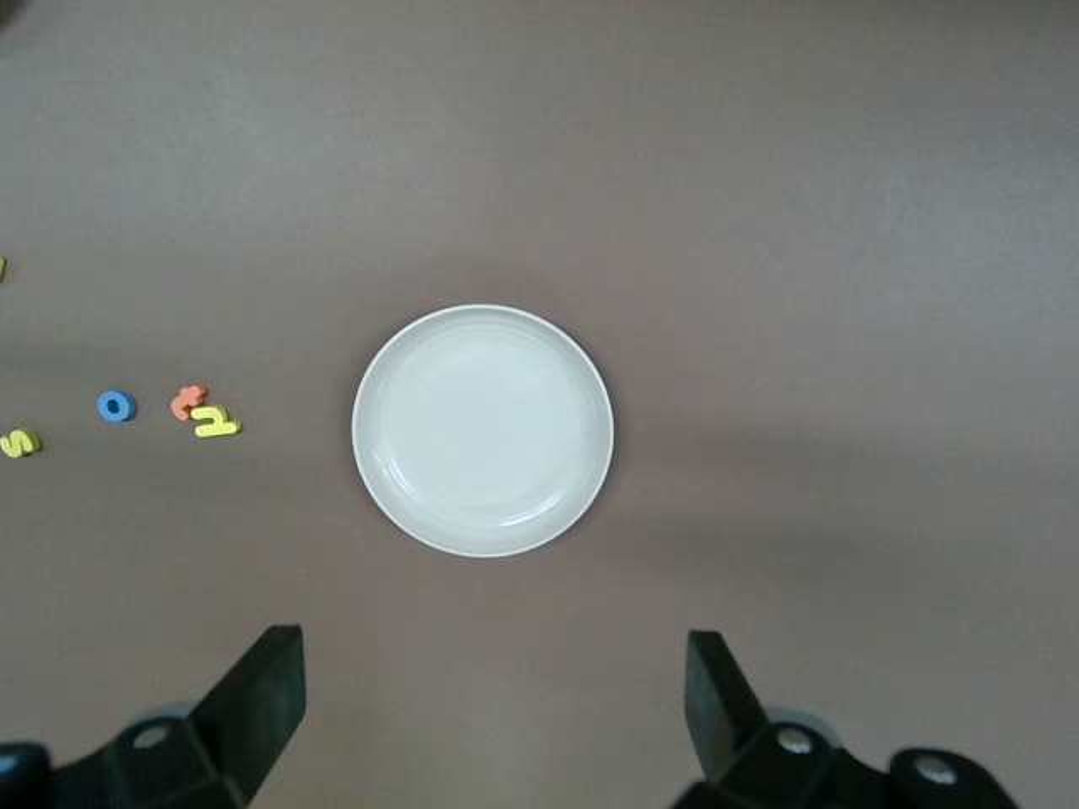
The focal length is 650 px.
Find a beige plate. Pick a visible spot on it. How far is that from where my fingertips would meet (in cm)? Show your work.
Where the fingertips would meet: at (500, 644), depth ≈ 16.4 cm
Beige plate: at (483, 428), depth ≈ 51.5 cm
Ahead = object depth − fingertip depth = 51.5 − 16.4 = 35.1 cm
Right of the fingertips ≈ -3.7 cm
Down from the fingertips ≈ -4.3 cm
Straight-line distance = √(ahead² + right² + down²) = √(35.1² + (-3.7)² + (-4.3)²) = 35.6 cm
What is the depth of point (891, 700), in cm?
56.5
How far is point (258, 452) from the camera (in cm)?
52.8
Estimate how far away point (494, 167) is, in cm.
48.1
